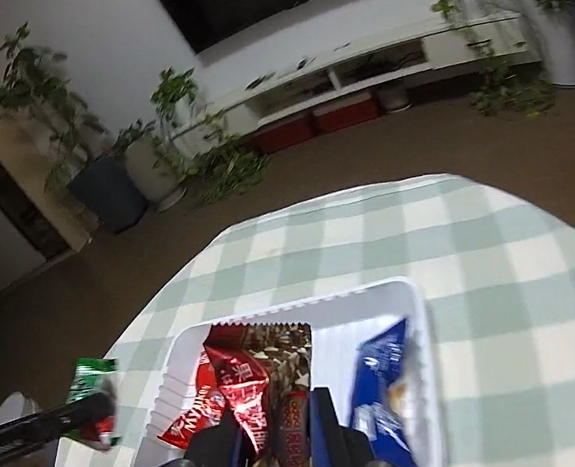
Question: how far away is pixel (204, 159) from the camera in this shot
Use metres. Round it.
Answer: Pixel (204, 159) has a depth from the camera of 2.17 metres.

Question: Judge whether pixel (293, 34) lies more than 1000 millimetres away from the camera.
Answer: Yes.

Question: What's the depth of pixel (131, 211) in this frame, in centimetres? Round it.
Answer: The distance from the camera to pixel (131, 211) is 242 centimetres.

